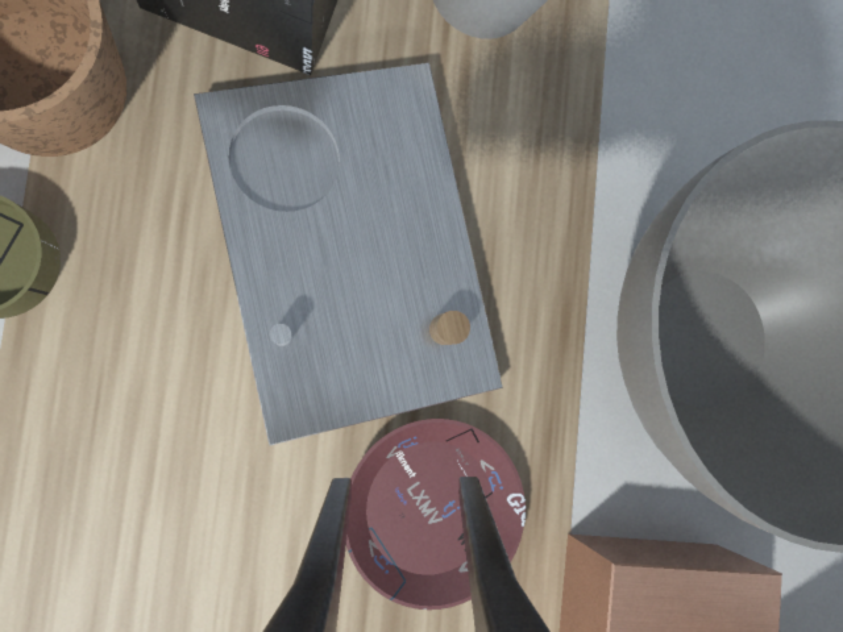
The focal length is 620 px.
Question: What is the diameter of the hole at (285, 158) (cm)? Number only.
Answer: 5

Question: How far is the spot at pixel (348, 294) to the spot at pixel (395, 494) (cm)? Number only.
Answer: 9

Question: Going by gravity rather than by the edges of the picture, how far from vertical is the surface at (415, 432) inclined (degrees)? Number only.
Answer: 44

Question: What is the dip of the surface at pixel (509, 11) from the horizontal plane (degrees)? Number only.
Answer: 81

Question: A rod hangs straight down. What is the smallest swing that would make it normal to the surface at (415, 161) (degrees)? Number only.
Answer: 0

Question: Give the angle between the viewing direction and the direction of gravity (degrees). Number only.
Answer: 12

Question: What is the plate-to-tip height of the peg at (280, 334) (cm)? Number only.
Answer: 2

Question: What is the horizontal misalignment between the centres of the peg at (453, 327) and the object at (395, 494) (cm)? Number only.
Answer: 8

